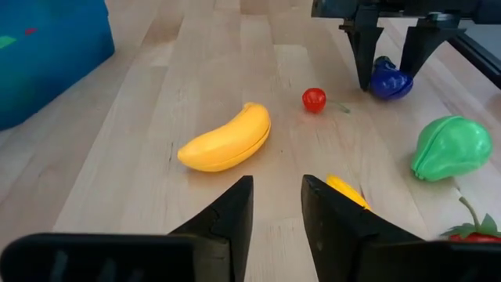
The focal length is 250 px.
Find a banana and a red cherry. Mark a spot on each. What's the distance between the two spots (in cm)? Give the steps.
Banana: pixel (225, 146), depth: about 20.4 cm
Red cherry: pixel (314, 96), depth: about 26.1 cm
Offset in the image plane: about 9.9 cm
Depth offset = 26.1 - 20.4 = 5.7 cm
Total distance = sqrt(offset in the image plane^2 + depth offset^2) = sqrt(9.9^2 + 5.7^2) = 11.4 cm
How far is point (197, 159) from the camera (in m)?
0.203
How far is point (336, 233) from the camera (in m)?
0.069
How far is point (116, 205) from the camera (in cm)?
19.5
